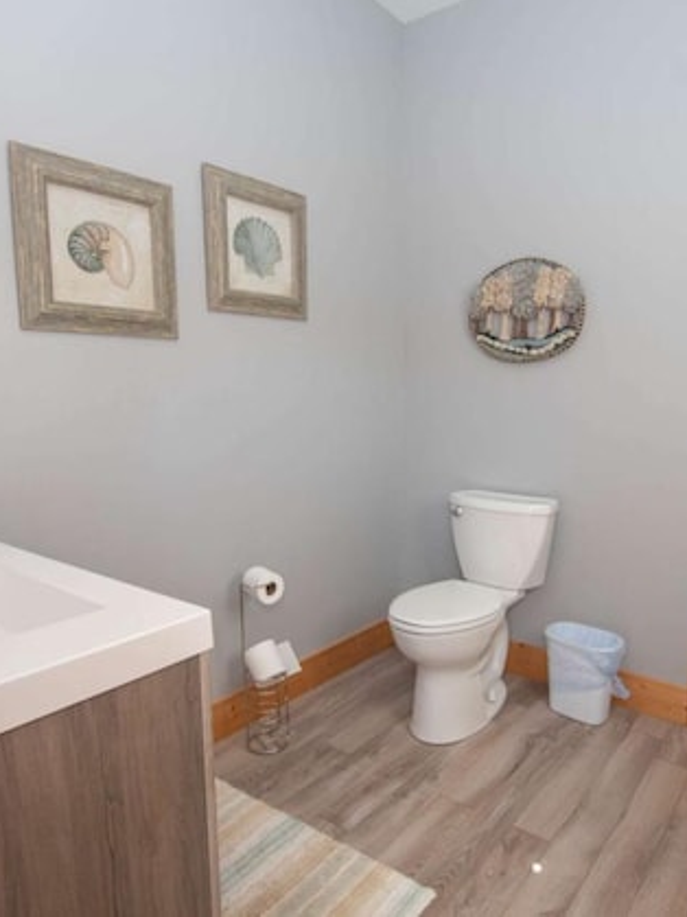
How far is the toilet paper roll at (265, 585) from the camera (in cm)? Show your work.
Edges: (241, 585), (285, 585)
Real size ≈ 14.2 cm
Size in the image = 285 - 241 = 44 px
Focal length ≈ 630 px
Distance = focal length · real size / size in the image = 630 · 14.2 / 44 = 203.3 cm
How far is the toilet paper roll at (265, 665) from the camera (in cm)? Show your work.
Edges: (257, 642), (271, 681)
Real size ≈ 13.6 cm
Size in the image = √((271 - 257)² + (681 - 642)²) = 41 px
Distance = focal length · real size / size in the image = 630 · 13.6 / 41 = 209.0 cm
